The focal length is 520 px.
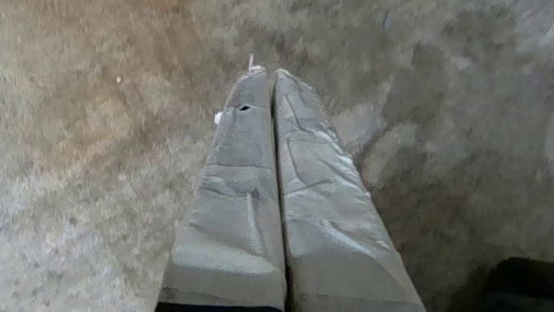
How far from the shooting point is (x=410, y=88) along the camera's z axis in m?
0.583

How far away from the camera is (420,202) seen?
1.949 ft

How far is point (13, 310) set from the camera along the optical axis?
54.7 centimetres

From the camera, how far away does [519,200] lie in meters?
0.607

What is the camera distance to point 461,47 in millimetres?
586

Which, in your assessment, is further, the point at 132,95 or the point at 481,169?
the point at 481,169

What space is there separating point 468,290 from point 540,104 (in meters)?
0.220

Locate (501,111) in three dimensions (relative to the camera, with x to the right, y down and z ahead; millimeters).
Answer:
(246, -50, 597)

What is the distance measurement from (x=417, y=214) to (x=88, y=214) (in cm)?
36.1

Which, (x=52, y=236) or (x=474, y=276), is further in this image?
(x=474, y=276)

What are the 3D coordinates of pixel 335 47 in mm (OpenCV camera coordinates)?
(63, -120, 569)

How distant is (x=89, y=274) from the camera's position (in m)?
0.554

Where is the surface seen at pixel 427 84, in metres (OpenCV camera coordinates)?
(0.163, -0.079, 0.585)

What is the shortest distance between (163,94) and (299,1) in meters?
0.180

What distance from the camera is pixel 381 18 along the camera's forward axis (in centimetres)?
57.3

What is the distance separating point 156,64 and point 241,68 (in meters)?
0.092

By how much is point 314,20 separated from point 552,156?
12.01 inches

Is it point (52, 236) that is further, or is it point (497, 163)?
point (497, 163)

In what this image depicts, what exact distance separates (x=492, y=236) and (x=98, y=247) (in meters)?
0.434

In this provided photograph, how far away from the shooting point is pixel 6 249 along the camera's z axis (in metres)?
0.541

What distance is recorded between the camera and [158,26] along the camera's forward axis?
1.782 feet
